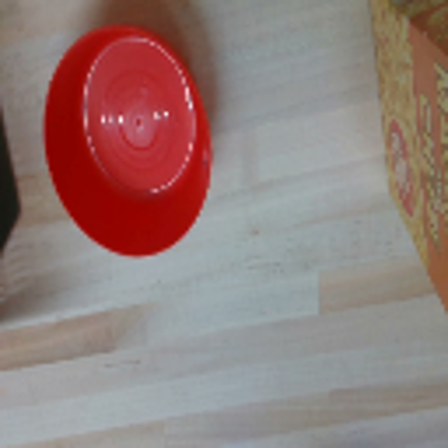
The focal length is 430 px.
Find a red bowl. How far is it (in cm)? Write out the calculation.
Position in the image: (127, 145)
Edge pixels: (47, 141), (208, 141)
Apparent size = 208 - 47 = 161 px
Physical size ~ 12.7 cm
Depth = focal length * physical size / apparent size = 430 * 12.7 / 161 = 33.9 cm
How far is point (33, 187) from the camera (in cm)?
38.6
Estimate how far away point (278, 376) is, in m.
0.448
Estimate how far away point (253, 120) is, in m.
0.358
